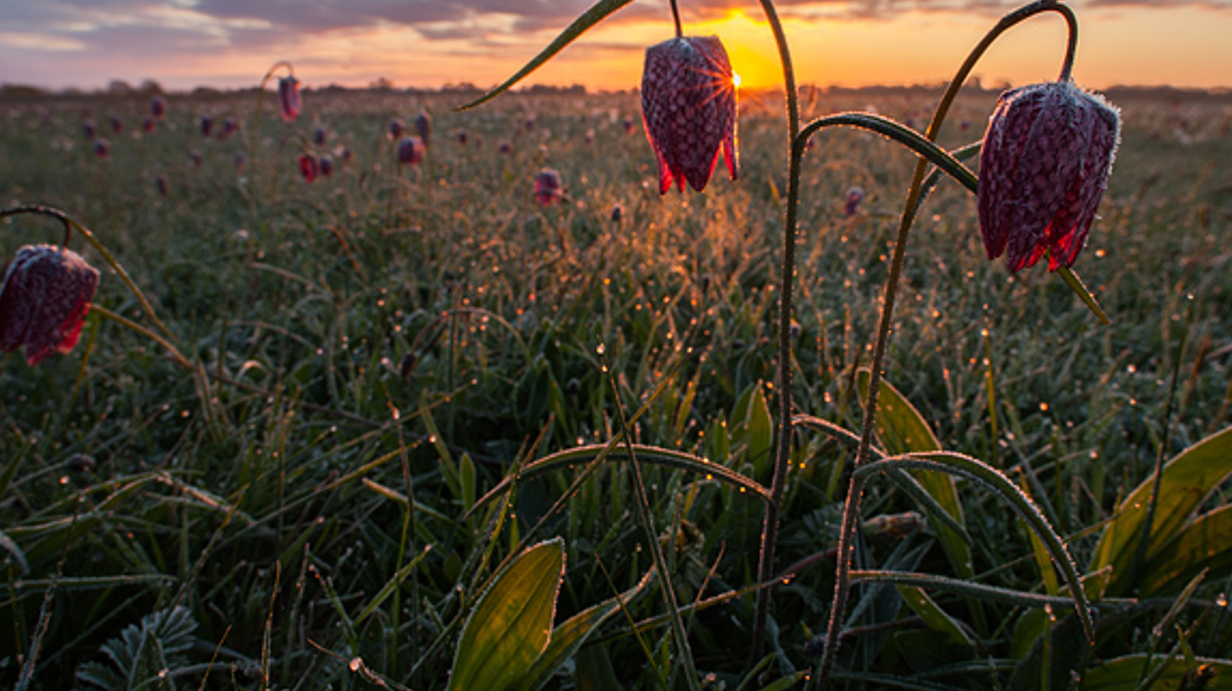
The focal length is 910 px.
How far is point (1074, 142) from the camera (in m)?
0.169
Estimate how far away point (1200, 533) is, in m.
0.236
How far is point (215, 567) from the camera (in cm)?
26.7
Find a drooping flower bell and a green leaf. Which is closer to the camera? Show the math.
Drooping flower bell: at (1044, 172), depth ≈ 17.1 cm
Green leaf: at (499, 655), depth ≈ 19.3 cm
Depths: 17.1 < 19.3
Closer: drooping flower bell
